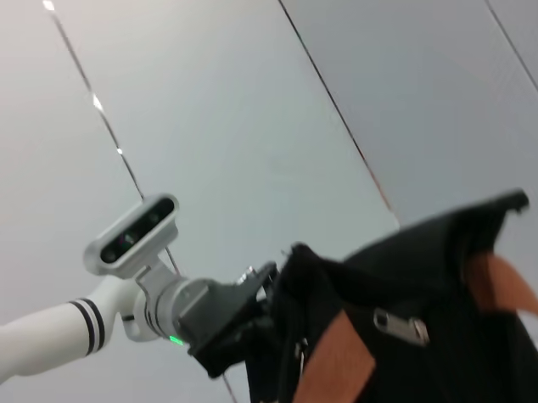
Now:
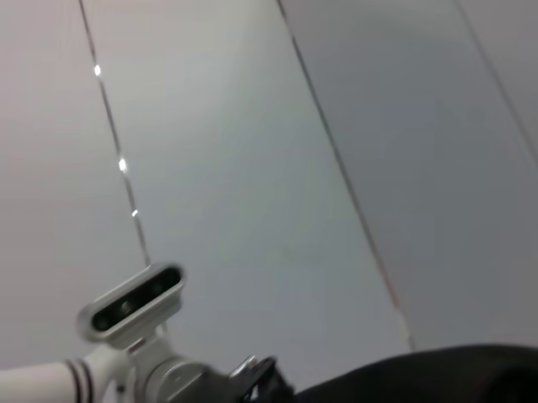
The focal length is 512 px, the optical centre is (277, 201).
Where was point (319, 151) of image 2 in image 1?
[292, 61]
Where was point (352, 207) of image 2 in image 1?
[332, 114]
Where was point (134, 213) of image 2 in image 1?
[119, 151]
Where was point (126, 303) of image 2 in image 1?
[127, 235]
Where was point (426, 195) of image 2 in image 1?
[402, 91]
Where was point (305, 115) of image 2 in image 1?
[273, 25]
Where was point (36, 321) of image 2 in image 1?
[46, 266]
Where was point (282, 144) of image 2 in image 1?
[253, 60]
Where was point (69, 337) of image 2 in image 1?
[80, 275]
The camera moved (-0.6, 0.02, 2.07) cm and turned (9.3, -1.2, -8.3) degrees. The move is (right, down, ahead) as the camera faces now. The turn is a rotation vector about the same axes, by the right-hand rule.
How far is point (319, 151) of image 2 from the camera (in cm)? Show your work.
Match in image 1: (292, 61)
Lens distortion: small
Without the rotation = (292, 61) rotated by (-9.3, 1.2, 8.3) degrees = (316, 151)
Disparity in x = 316 − 319 = -3 px, too small to triangulate
Depth ≈ 102.7 cm
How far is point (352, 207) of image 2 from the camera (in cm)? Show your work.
Match in image 1: (332, 114)
Lens distortion: small
Without the rotation = (332, 114) rotated by (-9.3, 1.2, 8.3) degrees = (348, 207)
Disparity in x = 348 − 352 = -4 px, too small to triangulate
Depth ≈ 100.6 cm
